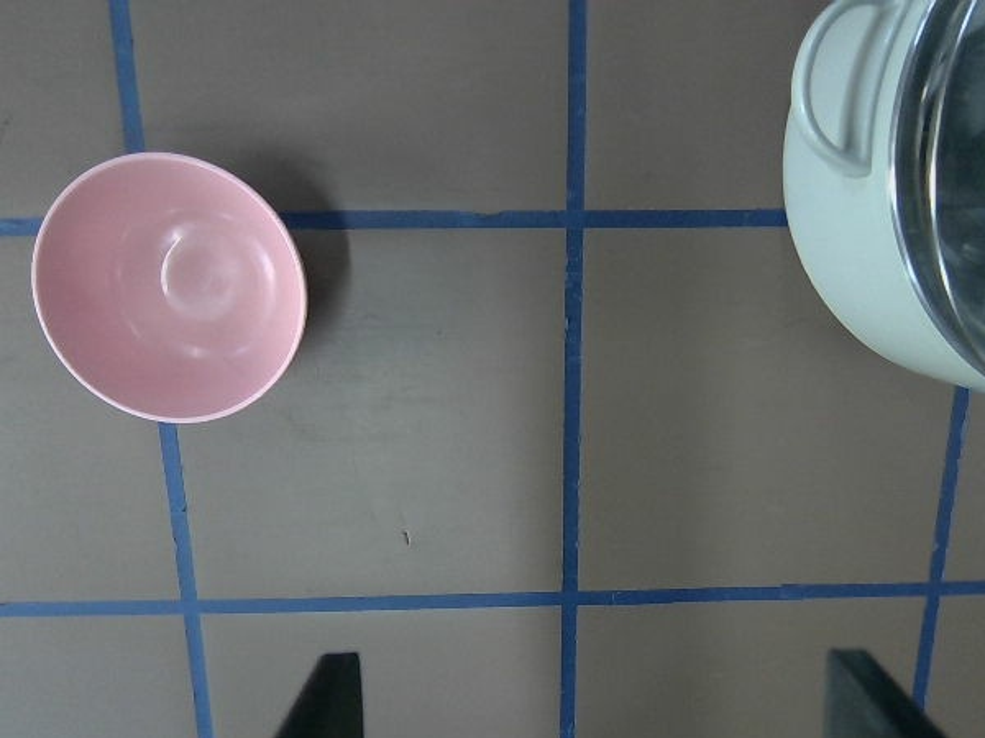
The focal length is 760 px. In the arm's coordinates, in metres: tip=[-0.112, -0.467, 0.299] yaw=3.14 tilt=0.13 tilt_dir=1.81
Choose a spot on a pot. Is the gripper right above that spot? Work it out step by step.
Pot: pixel (916, 138)
Where the gripper would land: (535, 378)
Error right in the picture ≈ 0.149 m
Error up in the picture ≈ 0.122 m
Picture right, in the arm's axes = (cos(yaw), sin(yaw)) = (cos(3.14), sin(3.14)) = (-1.000, 0.002)
Picture up, in the arm's axes = (-sin(yaw), cos(yaw)) = (-0.002, -1.000)
Move = error right * picture right + error up * picture up = 0.149 * (-1.000, 0.002) + 0.122 * (-0.002, -1.000) = (-0.149, -0.122) m
New position = tip + move = (-0.112, -0.467) + (-0.149, -0.122) = (-0.261, -0.589) m
Distance to move = sqrt((-0.149)^2 + (-0.122)^2) = 0.193 m
Lined up (within 0.02 m)? 0.193 >= 0.02, so no
